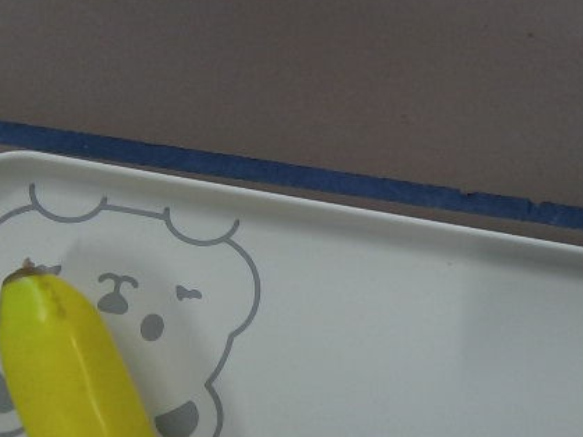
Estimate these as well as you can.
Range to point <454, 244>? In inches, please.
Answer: 10.5 in
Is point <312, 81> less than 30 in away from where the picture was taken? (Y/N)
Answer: Y
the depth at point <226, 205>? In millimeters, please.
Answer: 271 mm
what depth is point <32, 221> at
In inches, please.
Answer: 10.7 in
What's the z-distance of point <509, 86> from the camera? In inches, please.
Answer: 11.1 in
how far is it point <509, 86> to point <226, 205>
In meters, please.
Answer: 0.135 m
